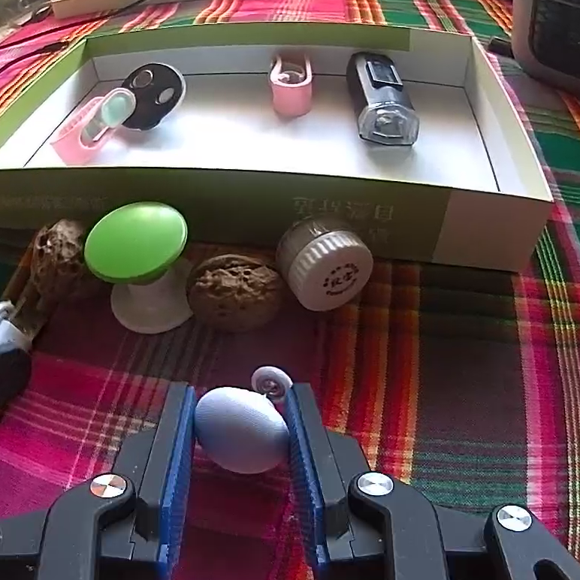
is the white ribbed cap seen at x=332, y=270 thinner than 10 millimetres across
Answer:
No
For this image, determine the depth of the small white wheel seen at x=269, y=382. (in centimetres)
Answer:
Maybe 12.8 centimetres.
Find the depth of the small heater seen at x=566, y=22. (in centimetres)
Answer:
The depth is 19.7 centimetres.
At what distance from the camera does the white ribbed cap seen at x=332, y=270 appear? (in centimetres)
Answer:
About 13.4 centimetres.
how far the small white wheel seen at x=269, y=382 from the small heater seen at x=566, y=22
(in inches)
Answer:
roughly 10.9 inches
